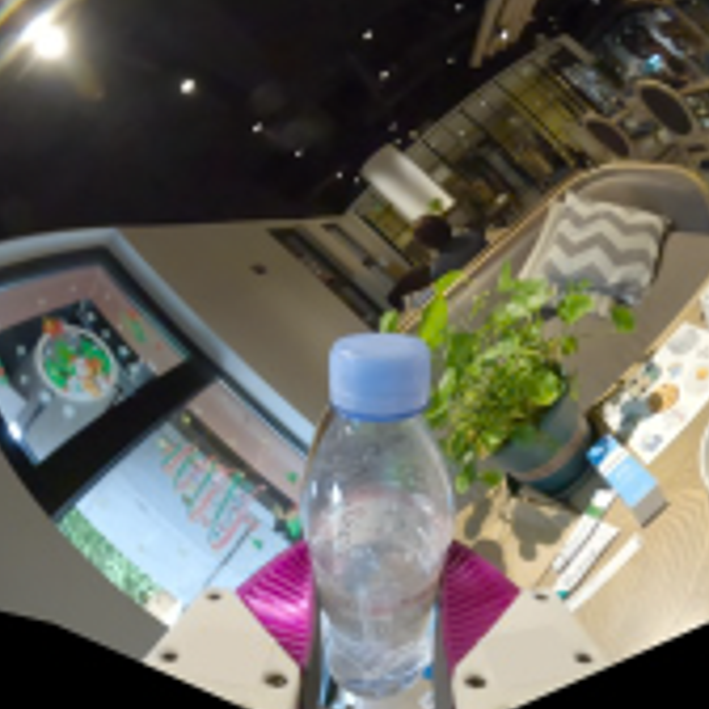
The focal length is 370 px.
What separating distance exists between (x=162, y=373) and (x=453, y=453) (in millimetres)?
1404

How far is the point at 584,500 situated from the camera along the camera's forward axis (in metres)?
0.340

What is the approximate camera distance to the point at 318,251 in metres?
4.419

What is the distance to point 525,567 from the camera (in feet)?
1.076

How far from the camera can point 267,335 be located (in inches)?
83.55

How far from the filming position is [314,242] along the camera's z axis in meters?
4.556

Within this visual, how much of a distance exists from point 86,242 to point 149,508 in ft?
4.754

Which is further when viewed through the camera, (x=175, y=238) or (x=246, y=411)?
(x=175, y=238)

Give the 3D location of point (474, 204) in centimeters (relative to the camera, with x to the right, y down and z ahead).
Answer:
(189.9, -249.7, 545.5)

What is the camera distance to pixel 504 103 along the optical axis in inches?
185.37

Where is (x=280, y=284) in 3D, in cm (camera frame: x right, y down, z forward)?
(-58.5, -55.7, 284.7)

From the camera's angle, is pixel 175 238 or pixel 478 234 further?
pixel 175 238

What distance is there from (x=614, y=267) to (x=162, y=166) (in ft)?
7.948

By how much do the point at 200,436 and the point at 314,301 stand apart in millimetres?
1935

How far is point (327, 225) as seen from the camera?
554.5 centimetres

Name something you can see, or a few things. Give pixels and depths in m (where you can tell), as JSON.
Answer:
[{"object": "bright round light", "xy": [48, 40]}, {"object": "water bottle", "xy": [377, 516]}, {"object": "leafy green plant", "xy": [512, 348], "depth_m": 0.346}, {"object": "light table", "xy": [677, 563]}]

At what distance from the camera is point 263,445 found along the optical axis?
160.3cm

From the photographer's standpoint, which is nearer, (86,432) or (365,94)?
(86,432)
